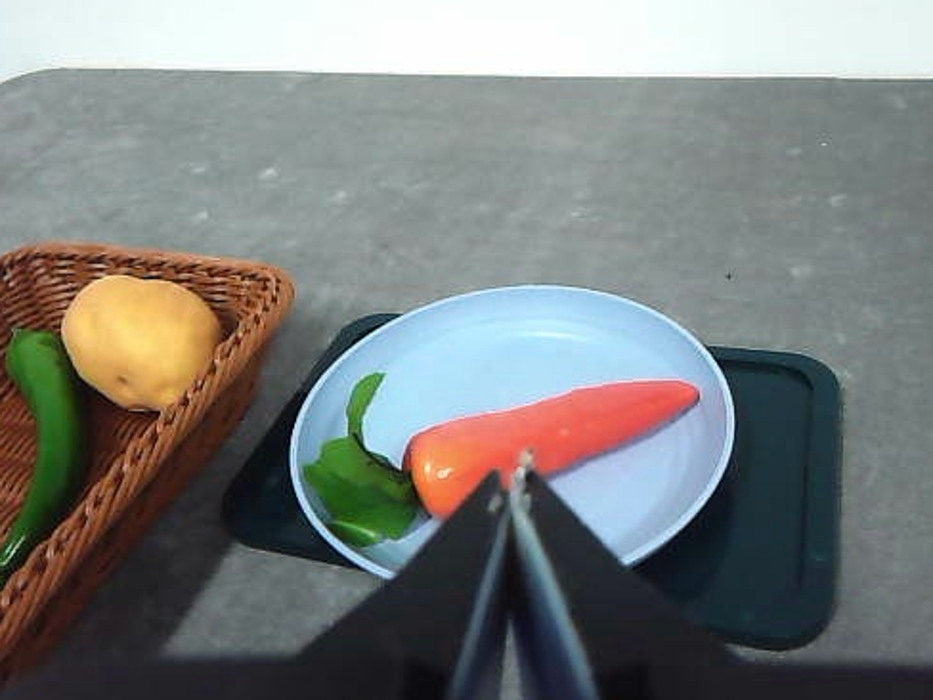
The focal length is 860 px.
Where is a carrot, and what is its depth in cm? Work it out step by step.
Position in the image: (543, 433)
Edges: (541, 401), (567, 467)
Size in the image = sqrt((567 - 541)**2 + (467 - 401)**2) = 71 px
Actual size ~ 3.0 cm
Depth = focal length * actual size / size in the image = 860 * 3.0 / 71 = 36.3 cm
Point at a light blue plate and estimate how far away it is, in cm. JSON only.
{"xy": [517, 341], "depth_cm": 45.5}
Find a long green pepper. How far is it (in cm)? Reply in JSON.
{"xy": [44, 425], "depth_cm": 40.2}
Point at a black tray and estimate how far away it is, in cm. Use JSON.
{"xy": [771, 523], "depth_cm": 35.4}
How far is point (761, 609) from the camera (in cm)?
32.3
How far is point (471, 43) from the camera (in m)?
0.769
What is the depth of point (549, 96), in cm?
73.1
